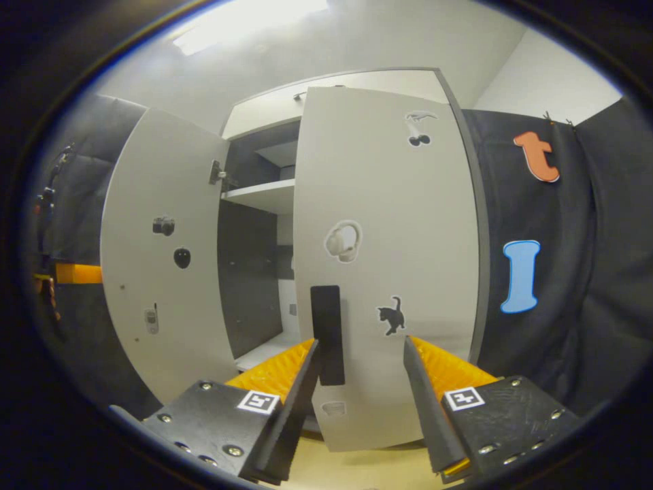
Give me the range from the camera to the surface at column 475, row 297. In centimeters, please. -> around 24 centimeters
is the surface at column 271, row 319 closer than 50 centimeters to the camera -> no
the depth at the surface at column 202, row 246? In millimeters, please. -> around 388 millimeters
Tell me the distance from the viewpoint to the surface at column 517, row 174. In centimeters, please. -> around 53 centimeters
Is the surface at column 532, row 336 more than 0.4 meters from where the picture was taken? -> yes
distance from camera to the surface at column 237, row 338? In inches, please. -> around 18 inches
